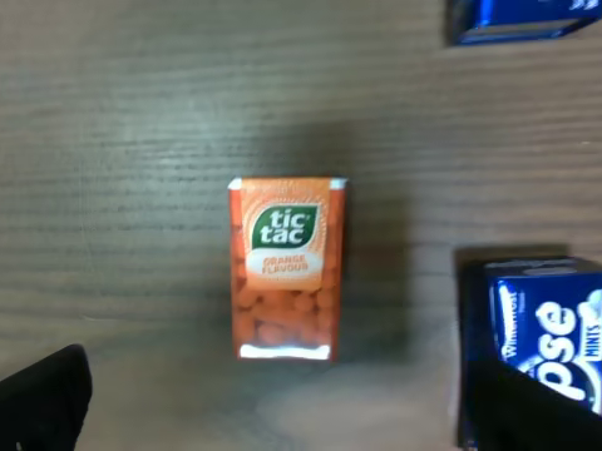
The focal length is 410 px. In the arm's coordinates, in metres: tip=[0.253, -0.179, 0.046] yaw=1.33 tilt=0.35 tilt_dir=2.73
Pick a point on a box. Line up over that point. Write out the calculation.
Box: pixel (487, 20)
Going straight down, the gripper lands at: (269, 302)
Gap right in the picture ≈ 0.063 m
Gap up in the picture ≈ 0.094 m
Picture right, in the arm's axes = (cos(yaw), sin(yaw)) = (cos(1.33), sin(1.33)) = (0.238, 0.971)
Picture up, in the arm's axes = (-sin(yaw), cos(yaw)) = (-0.971, 0.238)
Move = gap right * picture right + gap up * picture up = 0.063 * (0.238, 0.971) + 0.094 * (-0.971, 0.238) = (-0.076, 0.084) m
Target = tip + move = (0.253, -0.179) + (-0.076, 0.084) = (0.177, -0.095) m
Distance to move = sqrt((-0.076)^2 + 0.084^2) = 0.113 m
Lined up before the move (within 0.02 m)? 0.113 >= 0.02, so no
